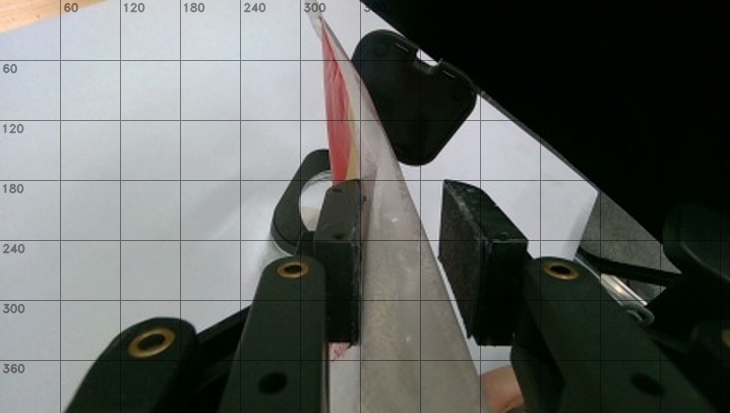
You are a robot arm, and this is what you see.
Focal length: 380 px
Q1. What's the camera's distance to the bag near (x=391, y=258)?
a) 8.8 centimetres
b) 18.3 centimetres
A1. a)

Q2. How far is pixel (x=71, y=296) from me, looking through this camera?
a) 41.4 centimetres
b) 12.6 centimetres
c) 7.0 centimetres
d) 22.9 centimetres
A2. d)

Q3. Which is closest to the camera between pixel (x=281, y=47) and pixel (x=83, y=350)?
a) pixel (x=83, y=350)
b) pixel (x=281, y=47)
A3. a)

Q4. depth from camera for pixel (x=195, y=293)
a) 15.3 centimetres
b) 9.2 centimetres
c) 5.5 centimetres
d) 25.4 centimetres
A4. d)

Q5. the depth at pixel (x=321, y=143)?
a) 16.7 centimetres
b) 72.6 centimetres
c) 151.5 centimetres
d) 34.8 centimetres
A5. d)

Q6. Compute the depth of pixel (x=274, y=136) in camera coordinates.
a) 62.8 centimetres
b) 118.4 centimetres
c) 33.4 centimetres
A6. c)

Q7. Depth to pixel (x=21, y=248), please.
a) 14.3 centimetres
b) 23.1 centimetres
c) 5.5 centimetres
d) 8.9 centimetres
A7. b)

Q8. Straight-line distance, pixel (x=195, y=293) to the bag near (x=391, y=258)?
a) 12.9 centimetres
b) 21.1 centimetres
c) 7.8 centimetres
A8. b)

